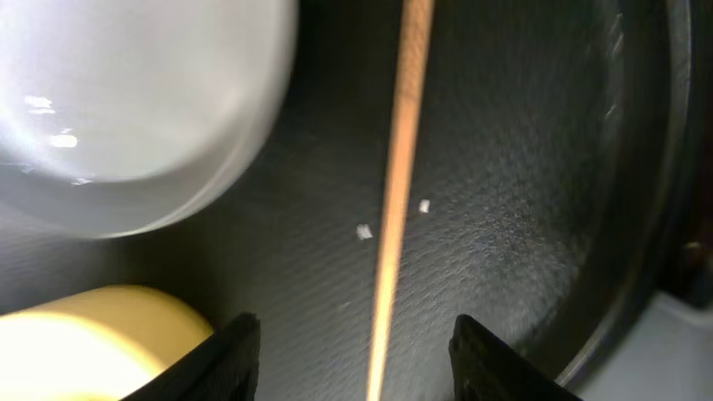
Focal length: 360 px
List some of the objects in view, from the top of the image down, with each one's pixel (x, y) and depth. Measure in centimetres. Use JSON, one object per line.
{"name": "wooden stick", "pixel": [417, 16], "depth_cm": 13.6}
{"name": "white bowl", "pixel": [125, 117], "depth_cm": 16.4}
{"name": "yellow cup", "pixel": [106, 343], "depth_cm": 13.9}

